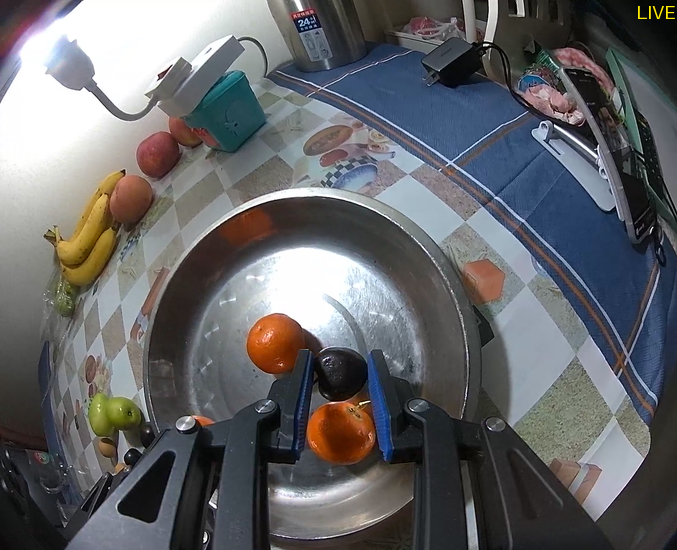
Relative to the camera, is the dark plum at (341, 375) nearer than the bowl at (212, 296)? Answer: Yep.
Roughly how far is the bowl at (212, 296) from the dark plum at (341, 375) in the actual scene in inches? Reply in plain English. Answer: The segment joining the bowl at (212, 296) and the dark plum at (341, 375) has a length of 5.5 in.
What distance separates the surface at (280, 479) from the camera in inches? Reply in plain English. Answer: The distance between the camera and the surface at (280, 479) comes out to 5.6 in.
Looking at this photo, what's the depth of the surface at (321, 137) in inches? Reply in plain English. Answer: Relative to the camera, the surface at (321, 137) sits at a depth of 9.1 in.
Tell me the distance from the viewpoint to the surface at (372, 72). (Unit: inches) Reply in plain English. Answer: In camera coordinates, the surface at (372, 72) has a depth of 10.3 in.
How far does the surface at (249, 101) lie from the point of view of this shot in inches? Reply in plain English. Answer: Judging by eye, the surface at (249, 101) is 9.2 in from the camera.
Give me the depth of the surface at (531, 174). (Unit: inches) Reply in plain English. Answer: The distance from the camera to the surface at (531, 174) is 6.3 in.
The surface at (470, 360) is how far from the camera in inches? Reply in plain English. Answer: Measured from the camera, the surface at (470, 360) is 4.3 in away.
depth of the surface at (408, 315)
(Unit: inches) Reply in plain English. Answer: From the lens, the surface at (408, 315) is about 6.0 in away.
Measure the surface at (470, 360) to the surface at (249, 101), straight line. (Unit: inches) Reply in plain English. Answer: Going straight from the surface at (470, 360) to the surface at (249, 101) covers 13.0 in.
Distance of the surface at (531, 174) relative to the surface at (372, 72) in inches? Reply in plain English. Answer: Between the surface at (372, 72) and the surface at (531, 174), the distance is 10.0 in.
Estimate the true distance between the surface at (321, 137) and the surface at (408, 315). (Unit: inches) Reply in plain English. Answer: The distance of the surface at (321, 137) from the surface at (408, 315) is about 7.7 in.
